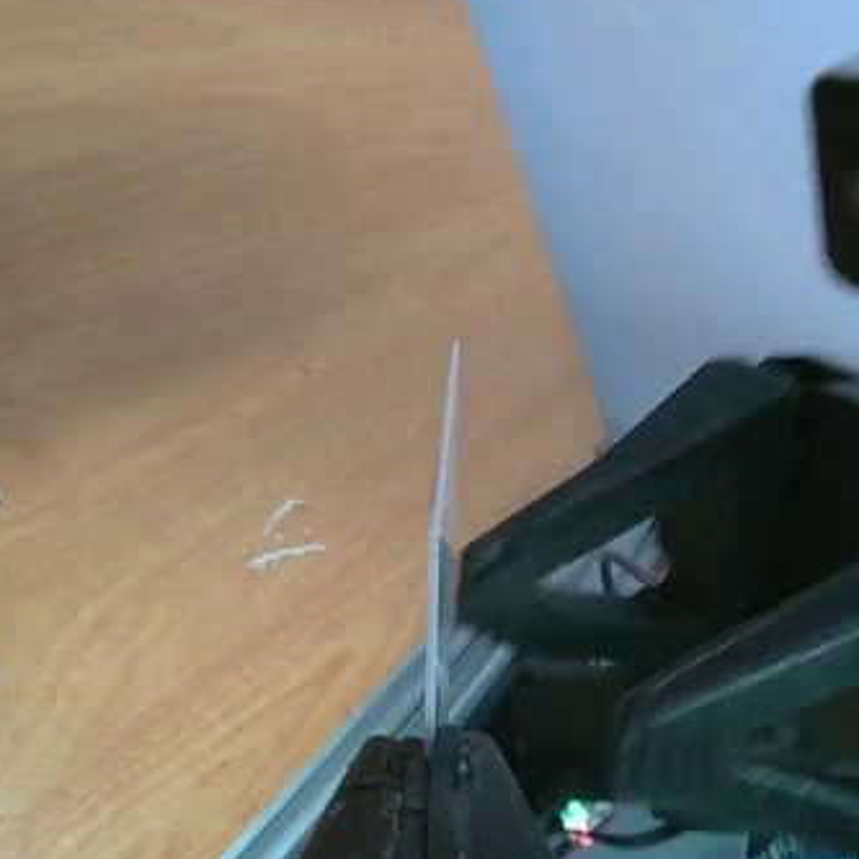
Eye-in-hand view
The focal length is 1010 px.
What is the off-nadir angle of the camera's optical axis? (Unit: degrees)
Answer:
60 degrees
